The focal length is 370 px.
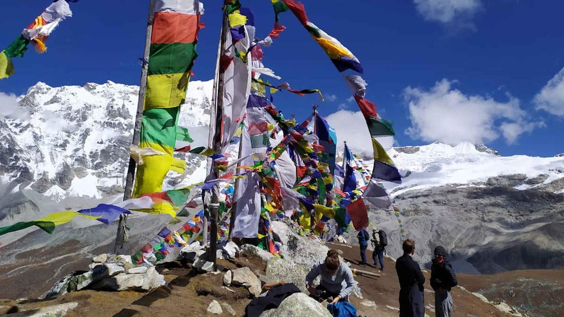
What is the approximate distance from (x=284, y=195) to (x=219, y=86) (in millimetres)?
2767

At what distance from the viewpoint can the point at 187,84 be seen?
6.23 metres

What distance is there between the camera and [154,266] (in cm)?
677

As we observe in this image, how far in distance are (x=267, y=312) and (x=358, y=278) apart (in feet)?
27.8

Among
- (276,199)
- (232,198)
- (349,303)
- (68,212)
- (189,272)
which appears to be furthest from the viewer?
(232,198)

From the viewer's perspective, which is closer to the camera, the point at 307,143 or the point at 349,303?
the point at 349,303

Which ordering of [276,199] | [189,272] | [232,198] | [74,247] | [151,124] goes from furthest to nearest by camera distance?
[74,247], [232,198], [276,199], [189,272], [151,124]

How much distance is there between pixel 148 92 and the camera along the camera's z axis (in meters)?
5.96

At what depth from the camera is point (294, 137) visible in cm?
1011

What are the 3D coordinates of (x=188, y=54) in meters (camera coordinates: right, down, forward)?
(-1.57, -1.76, 6.14)

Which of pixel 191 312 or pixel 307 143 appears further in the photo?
pixel 307 143

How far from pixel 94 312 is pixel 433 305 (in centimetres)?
955

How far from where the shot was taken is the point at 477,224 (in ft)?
221

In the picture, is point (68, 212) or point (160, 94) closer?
point (68, 212)

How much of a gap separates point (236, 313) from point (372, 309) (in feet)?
16.3

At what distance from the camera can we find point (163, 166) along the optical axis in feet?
18.0

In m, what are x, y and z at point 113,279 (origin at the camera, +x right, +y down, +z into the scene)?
(-2.54, 1.82, 5.49)

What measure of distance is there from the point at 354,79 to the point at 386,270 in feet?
39.9

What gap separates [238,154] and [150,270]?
4.23m

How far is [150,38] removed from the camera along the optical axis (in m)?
7.36

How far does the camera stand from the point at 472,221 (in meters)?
71.9

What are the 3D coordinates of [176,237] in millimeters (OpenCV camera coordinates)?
(-3355, 2510, 11570)

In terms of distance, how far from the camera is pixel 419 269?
193 inches
